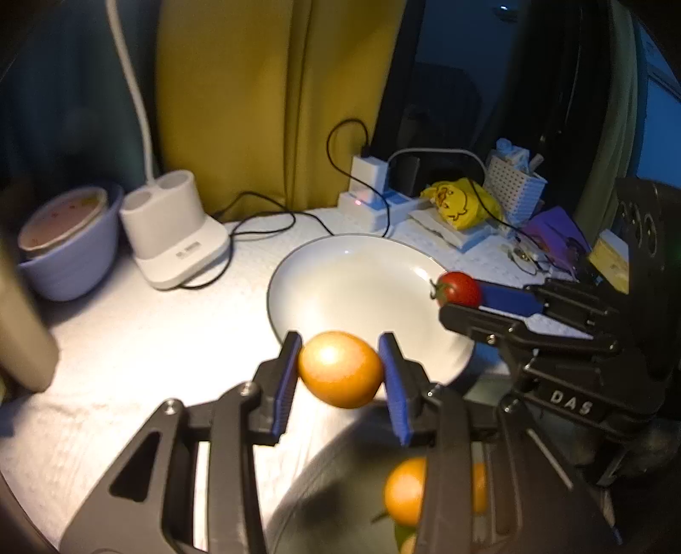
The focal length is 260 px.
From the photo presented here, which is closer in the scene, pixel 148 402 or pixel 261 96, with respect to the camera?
pixel 148 402

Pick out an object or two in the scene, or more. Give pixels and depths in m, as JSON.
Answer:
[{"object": "orange fruit", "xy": [339, 369], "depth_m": 0.097}, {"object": "white plate", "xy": [341, 277], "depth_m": 0.254}]

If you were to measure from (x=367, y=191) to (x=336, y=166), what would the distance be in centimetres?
5.3

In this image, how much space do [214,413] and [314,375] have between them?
0.04 m

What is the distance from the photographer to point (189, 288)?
0.22 metres

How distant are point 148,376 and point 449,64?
648 mm

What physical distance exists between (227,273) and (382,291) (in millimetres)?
156

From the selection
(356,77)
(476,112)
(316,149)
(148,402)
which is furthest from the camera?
(476,112)

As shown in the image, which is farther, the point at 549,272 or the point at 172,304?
the point at 549,272

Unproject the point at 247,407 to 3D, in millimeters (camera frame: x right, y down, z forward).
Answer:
(-29, 42, 72)

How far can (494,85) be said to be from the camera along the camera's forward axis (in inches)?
16.78

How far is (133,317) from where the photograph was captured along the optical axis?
181mm

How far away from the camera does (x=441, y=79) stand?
37.6 cm

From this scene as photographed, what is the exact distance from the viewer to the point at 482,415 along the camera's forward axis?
6.8 cm

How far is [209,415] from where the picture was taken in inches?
2.75

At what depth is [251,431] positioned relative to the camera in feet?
0.21

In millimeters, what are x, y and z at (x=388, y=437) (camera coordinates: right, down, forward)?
(33, 109, 149)

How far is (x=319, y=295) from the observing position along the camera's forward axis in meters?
0.23
